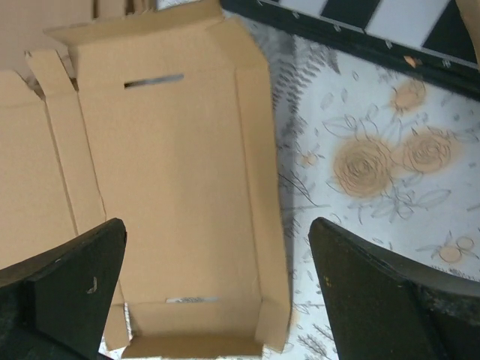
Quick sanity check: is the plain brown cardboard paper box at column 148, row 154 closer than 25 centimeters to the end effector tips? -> yep
